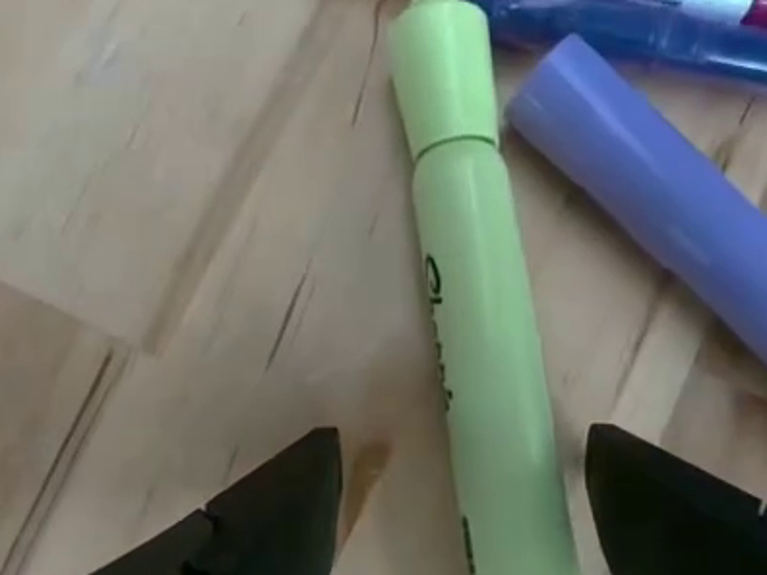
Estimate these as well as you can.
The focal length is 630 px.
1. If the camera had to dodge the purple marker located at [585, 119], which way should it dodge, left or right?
left
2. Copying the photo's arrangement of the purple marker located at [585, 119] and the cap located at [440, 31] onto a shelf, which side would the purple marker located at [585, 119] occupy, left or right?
right
